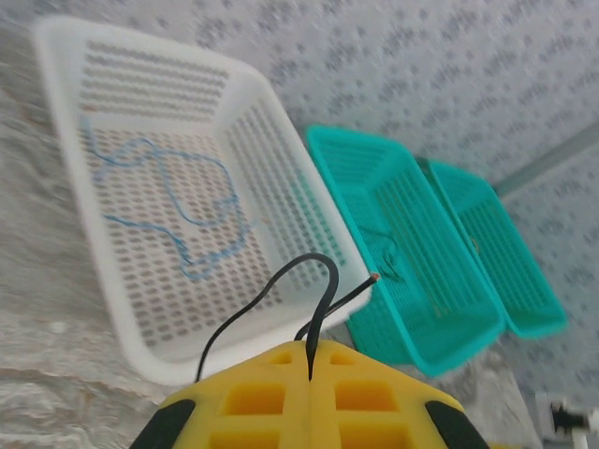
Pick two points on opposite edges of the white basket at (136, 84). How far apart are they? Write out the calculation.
Real size ≈ 32.1 cm
Edge pixels: (100, 24), (243, 304)
Size in pixels = √((243 - 100)² + (304 - 24)²) = 314 px
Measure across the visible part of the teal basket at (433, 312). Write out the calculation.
Real size ≈ 34.8 cm
Edge pixels: (311, 127), (454, 366)
Size in pixels = √((454 - 311)² + (366 - 127)²) = 279 px
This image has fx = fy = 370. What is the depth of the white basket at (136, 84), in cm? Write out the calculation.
Distance from the camera = focal length × real size / size in pixels = 370 × 32.1 / 314 = 37.8 cm
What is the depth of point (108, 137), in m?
0.417
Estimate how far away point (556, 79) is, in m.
0.629
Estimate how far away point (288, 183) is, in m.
0.464
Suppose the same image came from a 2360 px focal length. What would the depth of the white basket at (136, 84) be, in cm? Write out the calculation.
Distance from the camera = focal length × real size / size in pixels = 2360 × 32.1 / 314 = 241.3 cm
